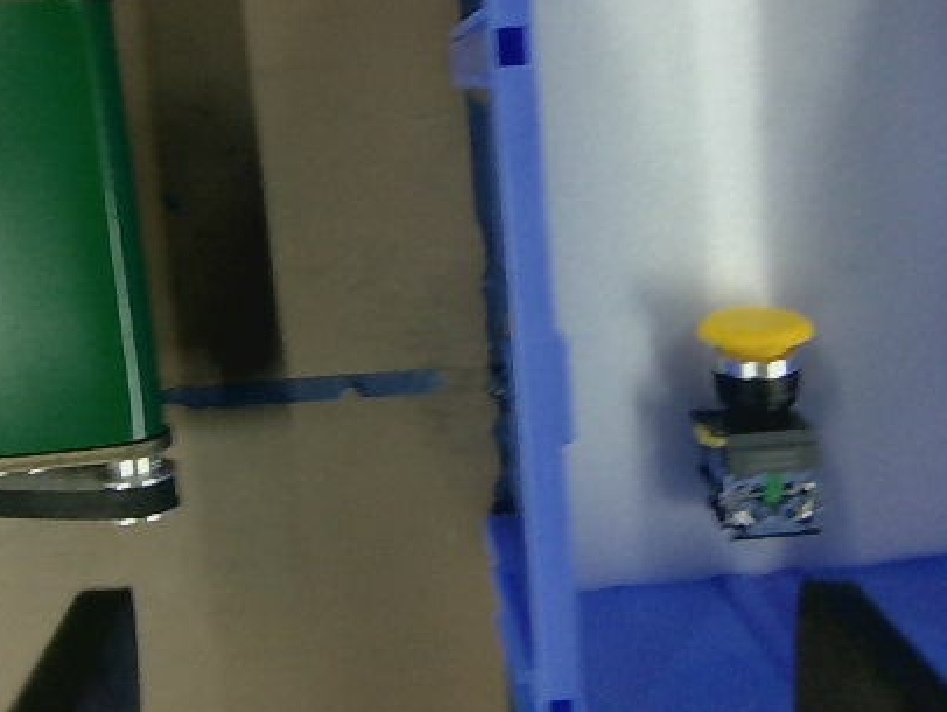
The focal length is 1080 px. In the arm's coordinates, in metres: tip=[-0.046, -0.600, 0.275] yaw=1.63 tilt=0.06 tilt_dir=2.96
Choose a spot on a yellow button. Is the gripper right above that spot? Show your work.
Yellow button: at (745, 334)
Where the gripper would land: (403, 327)
Error right in the image: about 0.121 m
Error up in the image: about 0.002 m
Image right, in the arm's axes = (cos(yaw), sin(yaw)) = (cos(1.63), sin(1.63)) = (-0.059, 0.998)
Image up, in the arm's axes = (-sin(yaw), cos(yaw)) = (-0.998, -0.059)
Move = error right * image right + error up * image up = 0.121 * (-0.059, 0.998) + 0.002 * (-0.998, -0.059) = (-0.009, 0.121) m
Target = tip + move = (-0.046, -0.600) + (-0.009, 0.121) = (-0.055, -0.479) m
Distance to move = sqrt((-0.009)^2 + 0.121^2) = 0.121 m
Lined up (within 0.02 m)? 0.121 >= 0.02, so no
